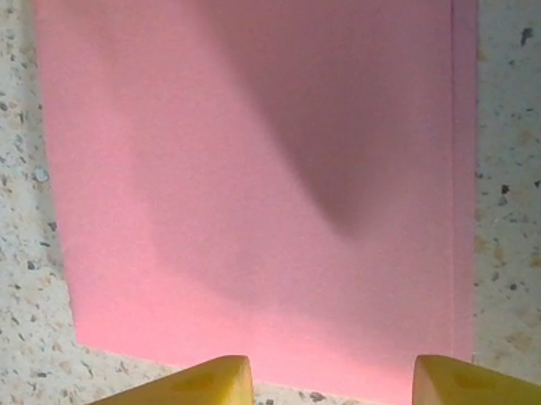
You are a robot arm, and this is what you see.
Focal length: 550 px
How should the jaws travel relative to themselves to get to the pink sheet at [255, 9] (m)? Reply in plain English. Estimate: 0.014 m to the left, 0.056 m up and 0.038 m forward.
